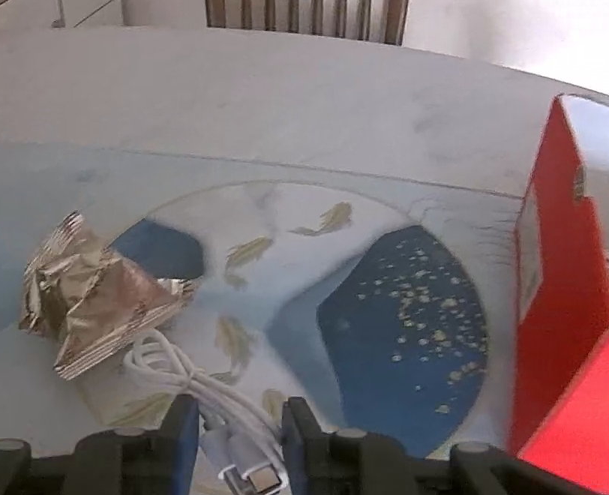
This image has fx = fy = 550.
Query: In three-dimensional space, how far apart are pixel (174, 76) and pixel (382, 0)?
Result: About 31.1 inches
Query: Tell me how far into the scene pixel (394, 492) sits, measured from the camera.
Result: About 3.0 inches
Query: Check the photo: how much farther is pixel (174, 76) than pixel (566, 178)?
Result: About 11.1 inches
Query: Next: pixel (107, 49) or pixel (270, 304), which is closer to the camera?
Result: Pixel (270, 304)
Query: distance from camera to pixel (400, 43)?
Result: About 47.6 inches
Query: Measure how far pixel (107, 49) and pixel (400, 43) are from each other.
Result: About 30.7 inches
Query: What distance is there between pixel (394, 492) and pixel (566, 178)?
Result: About 9.9 inches
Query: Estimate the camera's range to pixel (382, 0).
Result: About 46.2 inches
